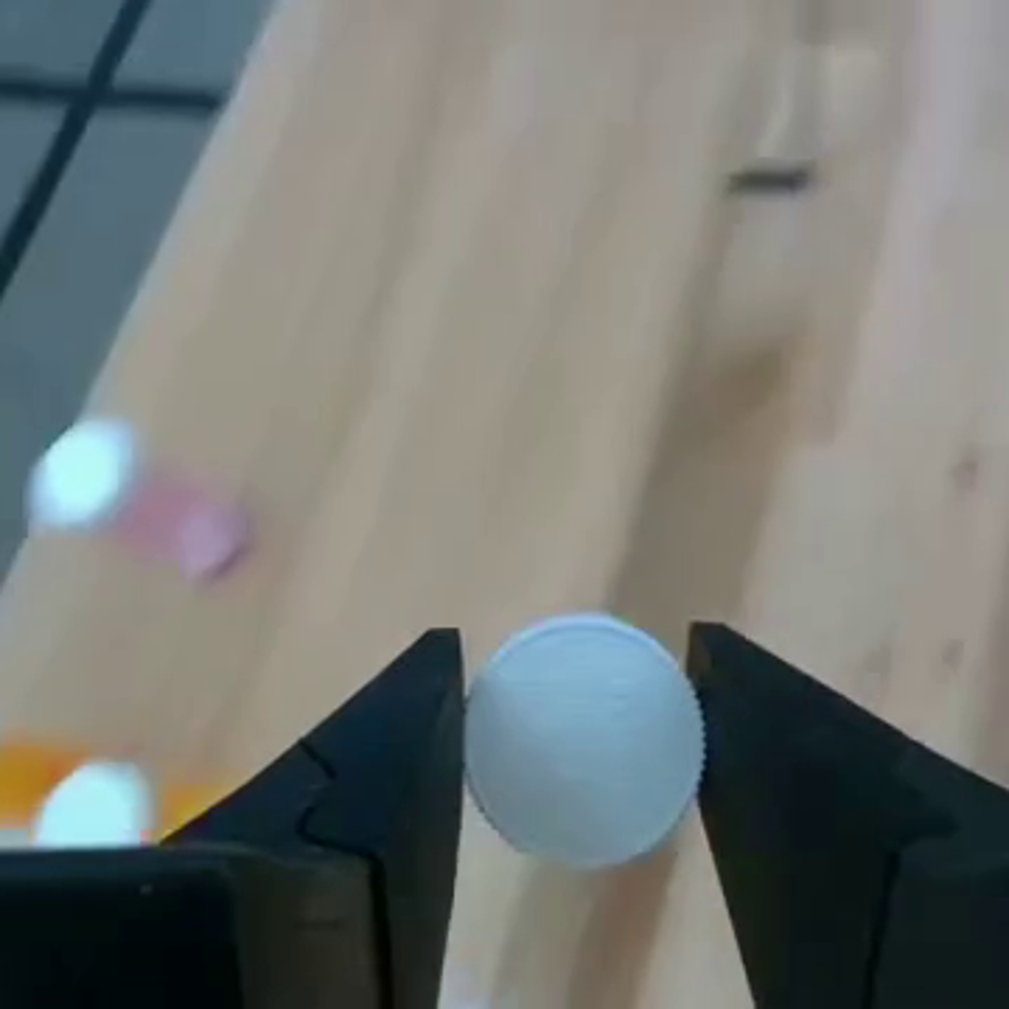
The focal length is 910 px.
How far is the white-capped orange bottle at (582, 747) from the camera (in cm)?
9.4
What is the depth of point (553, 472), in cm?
25.6
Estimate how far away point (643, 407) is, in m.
0.255
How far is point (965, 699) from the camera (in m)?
0.340
